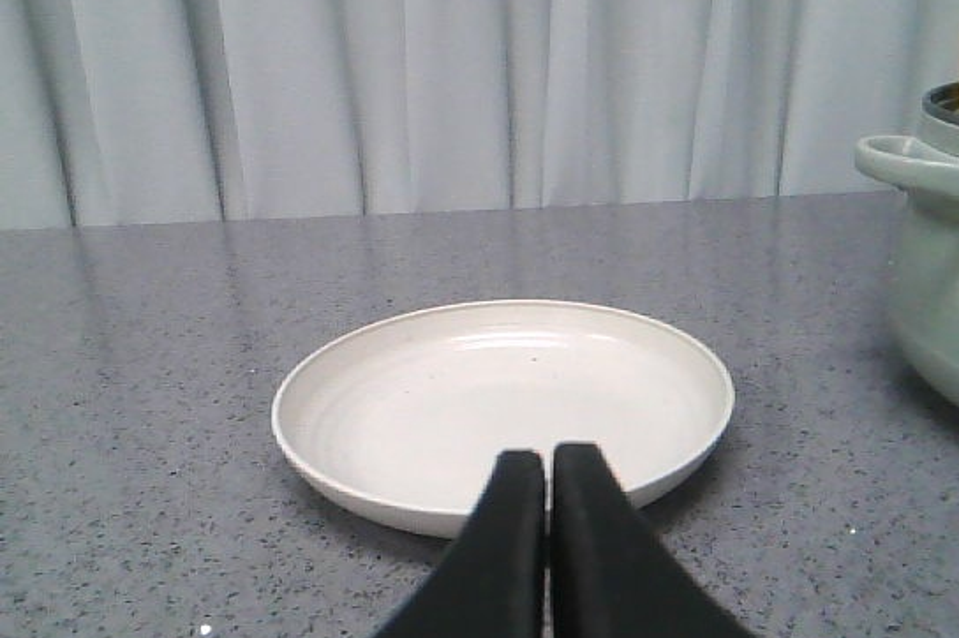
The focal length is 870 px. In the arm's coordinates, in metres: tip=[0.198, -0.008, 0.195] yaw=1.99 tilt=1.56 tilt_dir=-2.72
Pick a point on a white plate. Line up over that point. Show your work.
White plate: at (501, 400)
Going straight down, the gripper lands: below the image
Offset right in the image ≈ -0.019 m
Offset up in the image ≈ 0.266 m
Image right, in the arm's axes = (cos(yaw), sin(yaw)) = (cos(1.99), sin(1.99)) = (-0.407, 0.913)
Image up, in the arm's axes = (-sin(yaw), cos(yaw)) = (-0.913, -0.407)
Move = offset right · image right + offset up · image up = -0.019 · (-0.407, 0.913) + 0.266 · (-0.913, -0.407) = (-0.235, -0.126) m
Target = tip + move = (0.198, -0.008) + (-0.235, -0.126) = (-0.037, -0.134) m
Distance to move = √((-0.235)² + (-0.126)²) = 0.267 m
Lined up to begin with (within 0.02 m)? 0.267 ≥ 0.02, so no
